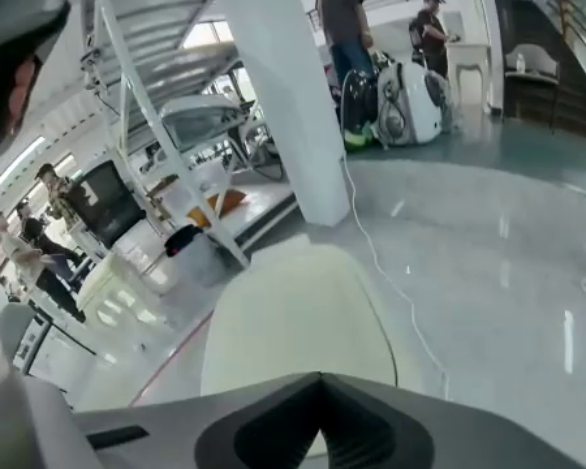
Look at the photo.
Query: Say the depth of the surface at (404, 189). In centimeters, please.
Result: About 76 centimeters
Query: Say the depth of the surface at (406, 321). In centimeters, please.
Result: About 46 centimeters
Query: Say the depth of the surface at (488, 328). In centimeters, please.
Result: About 33 centimeters
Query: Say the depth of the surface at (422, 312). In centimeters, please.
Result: About 47 centimeters
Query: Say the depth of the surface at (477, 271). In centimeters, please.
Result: About 48 centimeters
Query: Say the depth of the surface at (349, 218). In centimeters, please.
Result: About 100 centimeters
